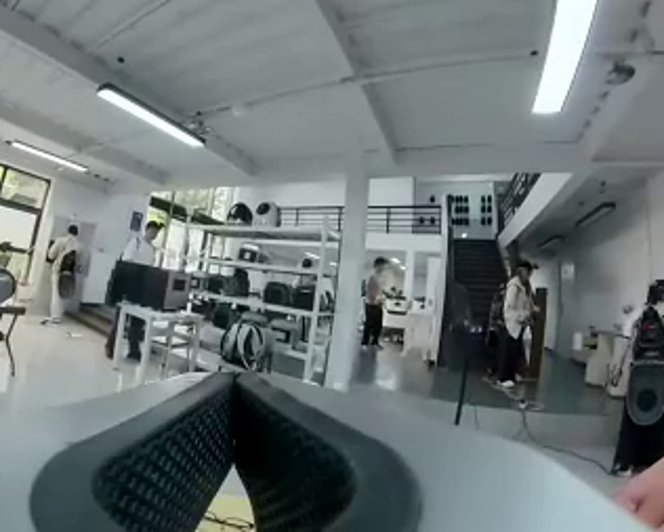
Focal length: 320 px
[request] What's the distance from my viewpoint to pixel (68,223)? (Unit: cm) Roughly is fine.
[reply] 405
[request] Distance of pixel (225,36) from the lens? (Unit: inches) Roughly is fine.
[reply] 71
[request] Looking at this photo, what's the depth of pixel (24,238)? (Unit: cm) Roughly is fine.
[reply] 381
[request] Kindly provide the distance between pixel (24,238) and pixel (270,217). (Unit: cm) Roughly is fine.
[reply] 449
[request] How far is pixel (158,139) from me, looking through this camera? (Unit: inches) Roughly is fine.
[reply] 139
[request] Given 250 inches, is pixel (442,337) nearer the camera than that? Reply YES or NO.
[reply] YES
